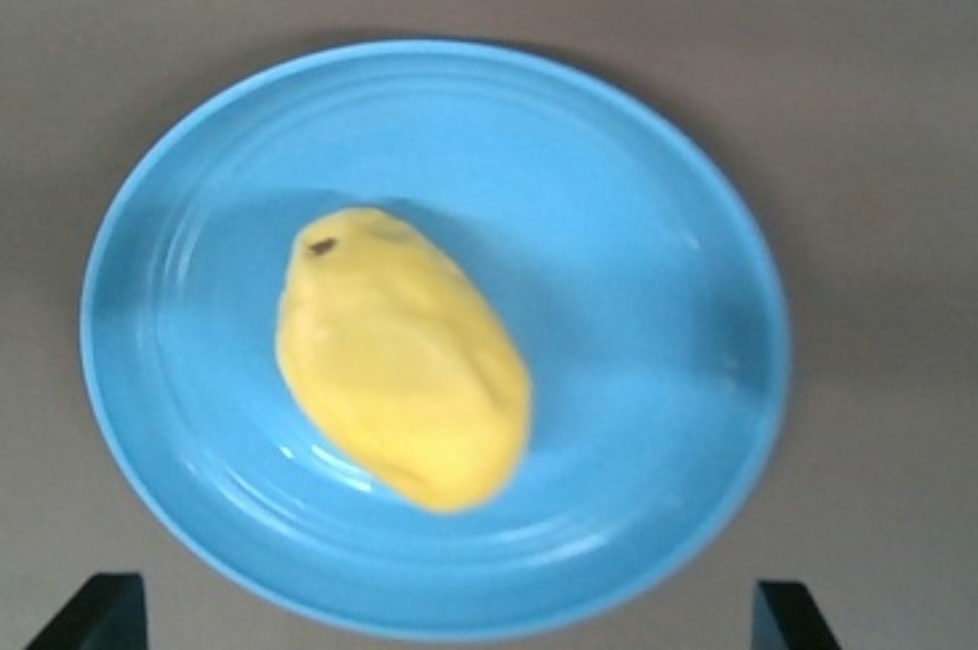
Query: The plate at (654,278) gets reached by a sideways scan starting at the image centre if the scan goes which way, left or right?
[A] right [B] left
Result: A
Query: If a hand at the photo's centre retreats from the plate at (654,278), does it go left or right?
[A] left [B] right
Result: A
